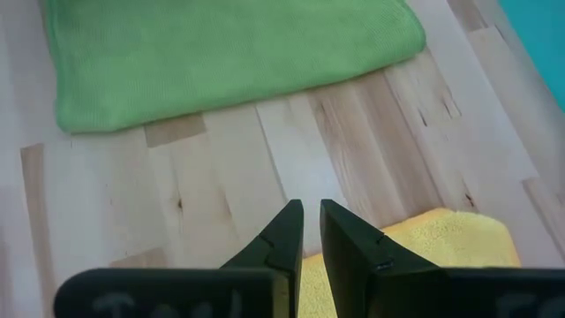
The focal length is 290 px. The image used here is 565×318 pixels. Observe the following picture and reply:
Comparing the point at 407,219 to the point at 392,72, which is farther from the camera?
the point at 392,72

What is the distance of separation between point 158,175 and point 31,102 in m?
0.113

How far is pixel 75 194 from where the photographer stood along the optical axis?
8.06 inches

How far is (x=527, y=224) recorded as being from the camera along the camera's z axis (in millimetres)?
237

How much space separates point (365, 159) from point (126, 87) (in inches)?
7.88

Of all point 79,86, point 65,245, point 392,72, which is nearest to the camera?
point 65,245

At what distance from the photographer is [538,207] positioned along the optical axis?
24.2 cm

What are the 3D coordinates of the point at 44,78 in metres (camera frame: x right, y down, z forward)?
(-0.187, -0.065, 0.223)

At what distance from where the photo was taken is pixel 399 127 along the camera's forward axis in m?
0.246

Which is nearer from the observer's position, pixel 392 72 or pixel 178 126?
pixel 178 126

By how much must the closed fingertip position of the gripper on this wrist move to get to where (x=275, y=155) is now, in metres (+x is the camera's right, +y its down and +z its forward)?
(-0.016, -0.022, 0.119)

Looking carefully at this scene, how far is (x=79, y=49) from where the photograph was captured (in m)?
0.232

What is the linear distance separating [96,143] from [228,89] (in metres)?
0.108

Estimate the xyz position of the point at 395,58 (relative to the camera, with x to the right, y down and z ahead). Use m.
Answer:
(0.104, -0.093, 0.261)

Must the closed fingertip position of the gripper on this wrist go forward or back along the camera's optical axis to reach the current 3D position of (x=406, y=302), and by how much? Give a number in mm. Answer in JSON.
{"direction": "back", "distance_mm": 61}

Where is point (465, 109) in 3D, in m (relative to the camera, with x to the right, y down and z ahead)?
(0.166, -0.046, 0.258)

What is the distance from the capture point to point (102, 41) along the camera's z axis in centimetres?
23.5

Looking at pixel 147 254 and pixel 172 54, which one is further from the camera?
pixel 172 54

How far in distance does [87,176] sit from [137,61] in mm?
99

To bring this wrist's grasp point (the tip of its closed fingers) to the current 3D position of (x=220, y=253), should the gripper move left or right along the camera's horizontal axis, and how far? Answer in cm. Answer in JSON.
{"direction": "left", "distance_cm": 5.5}

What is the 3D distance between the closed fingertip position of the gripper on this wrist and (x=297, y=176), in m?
0.117

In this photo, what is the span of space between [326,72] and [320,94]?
2.1 centimetres

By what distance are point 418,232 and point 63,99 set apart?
0.295 m

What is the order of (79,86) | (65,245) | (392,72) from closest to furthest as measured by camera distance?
1. (65,245)
2. (79,86)
3. (392,72)

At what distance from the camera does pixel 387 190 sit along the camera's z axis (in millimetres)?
231

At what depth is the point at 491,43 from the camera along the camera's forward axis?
0.280m

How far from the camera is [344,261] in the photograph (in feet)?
0.256
